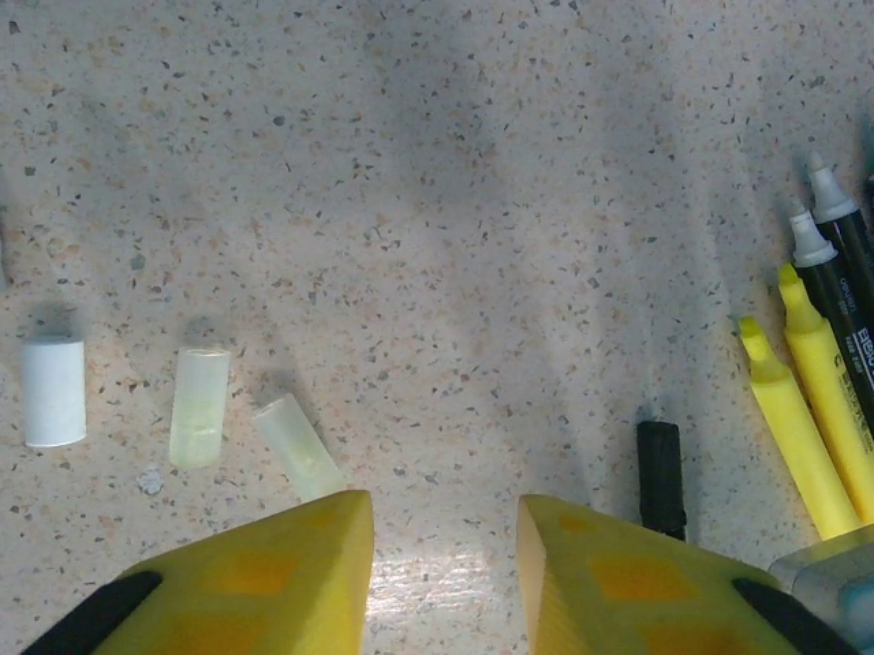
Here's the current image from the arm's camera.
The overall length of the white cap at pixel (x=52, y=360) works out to 3.2 centimeters.
